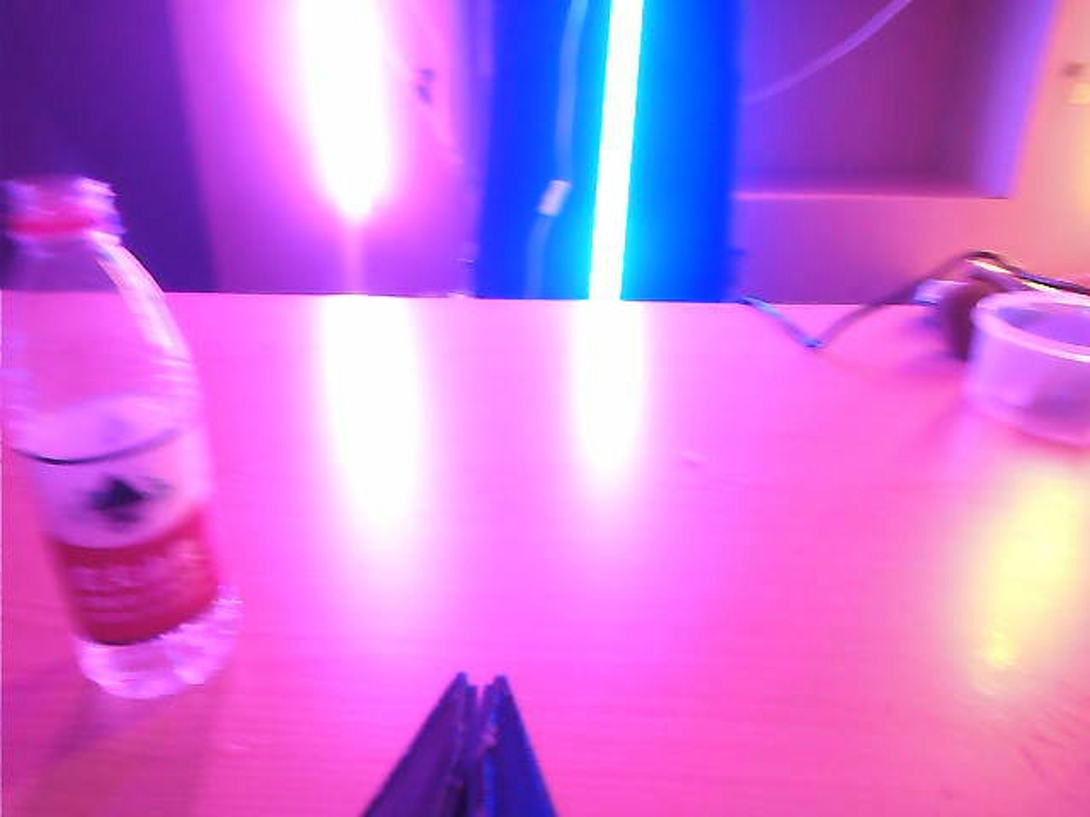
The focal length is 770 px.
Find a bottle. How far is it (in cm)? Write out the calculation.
Location: (99, 378)
Opposite edges: (58, 177), (156, 695)
Span in the image = sqrt((156 - 58)^2 + (695 - 177)^2) = 527 px
True span ≈ 22.2 cm
Distance from the camera = focal length * true span / span in the image = 770 * 22.2 / 527 = 32.4 cm
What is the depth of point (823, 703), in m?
0.344
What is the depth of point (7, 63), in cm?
164.8
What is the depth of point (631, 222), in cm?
119.3
